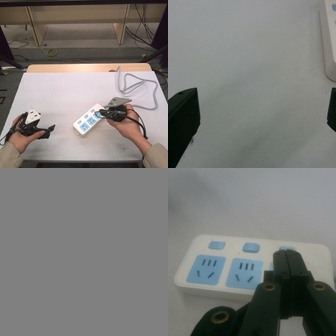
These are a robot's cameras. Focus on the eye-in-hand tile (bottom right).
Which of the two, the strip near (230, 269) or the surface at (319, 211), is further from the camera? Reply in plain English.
Of the two, the strip near (230, 269) and the surface at (319, 211), the farther is the surface at (319, 211).
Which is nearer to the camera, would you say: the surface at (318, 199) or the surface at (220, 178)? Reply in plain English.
Comparing the surface at (318, 199) with the surface at (220, 178), the nearer to the camera is the surface at (318, 199).
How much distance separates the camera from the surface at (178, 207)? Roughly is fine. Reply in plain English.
Relative to the camera, the surface at (178, 207) sits at a depth of 28 centimeters.
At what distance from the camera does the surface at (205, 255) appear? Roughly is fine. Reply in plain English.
The distance between the camera and the surface at (205, 255) comes out to 18 centimeters.
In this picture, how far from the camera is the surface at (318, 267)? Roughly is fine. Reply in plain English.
From the look of it, the surface at (318, 267) is 16 centimeters from the camera.
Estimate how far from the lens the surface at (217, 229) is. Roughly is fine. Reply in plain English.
From the viewpoint of this photo, the surface at (217, 229) is 25 centimeters away.
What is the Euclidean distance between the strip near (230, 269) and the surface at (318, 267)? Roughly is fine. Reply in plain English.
Straight-line distance, the strip near (230, 269) to the surface at (318, 267): 9 centimeters.
